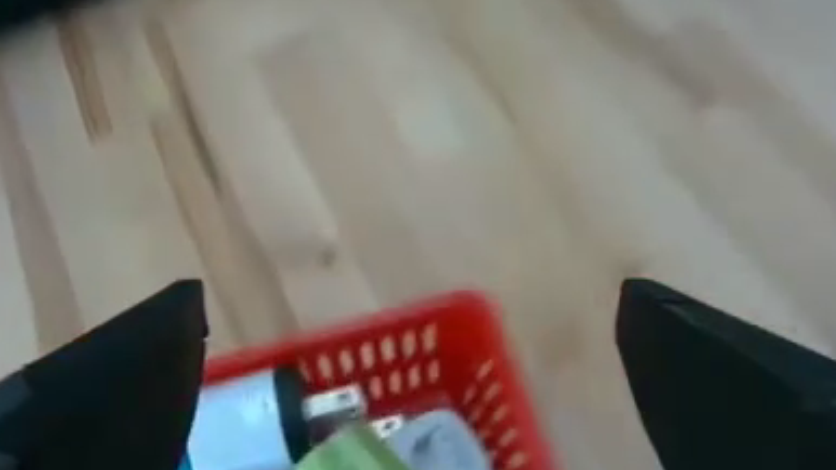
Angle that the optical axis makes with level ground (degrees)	63
